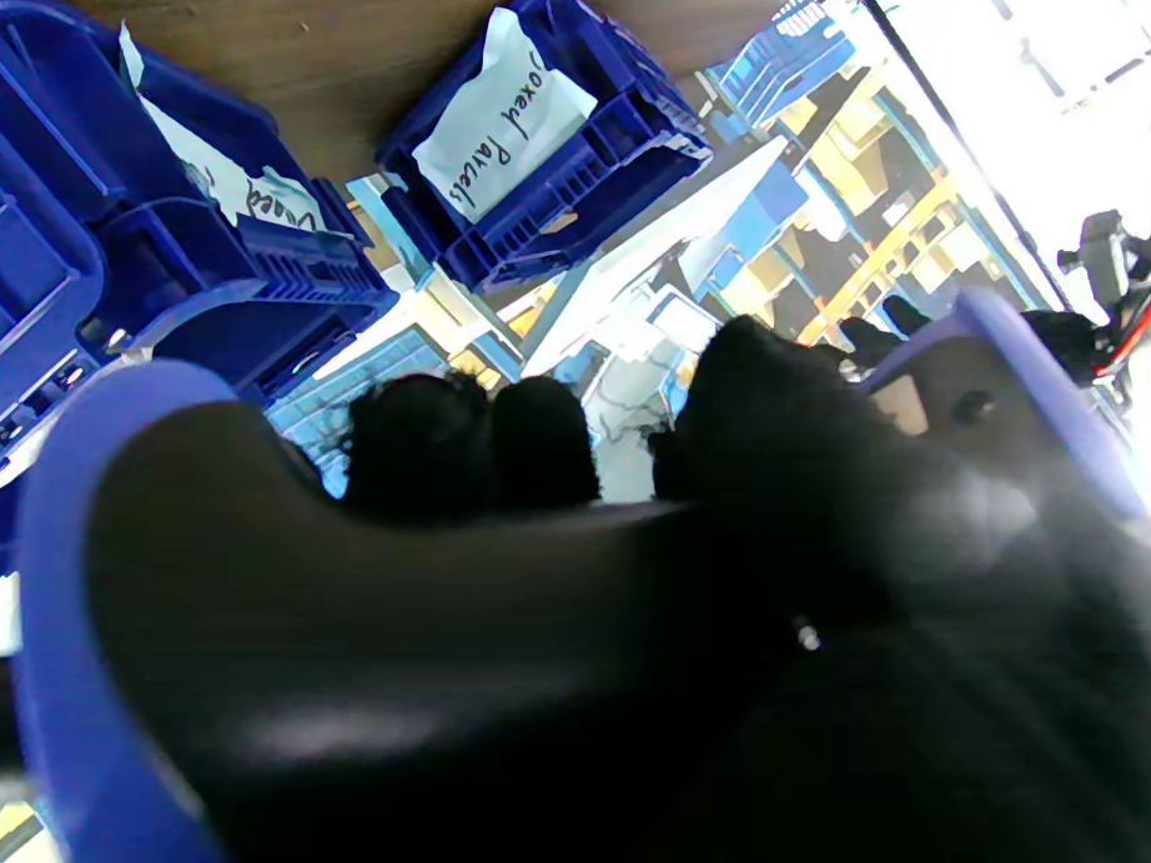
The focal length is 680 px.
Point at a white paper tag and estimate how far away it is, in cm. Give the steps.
Pixel: (518, 110)
Opposite edges: (425, 175), (545, 62)
Span in the image = sqrt((545 - 425)**2 + (175 - 62)**2) = 165 px
True span ~ 12.1 cm
Depth = focal length * true span / span in the image = 680 * 12.1 / 165 = 49.9 cm
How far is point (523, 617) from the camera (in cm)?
7.3
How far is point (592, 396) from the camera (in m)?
0.712
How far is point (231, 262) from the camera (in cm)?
25.4
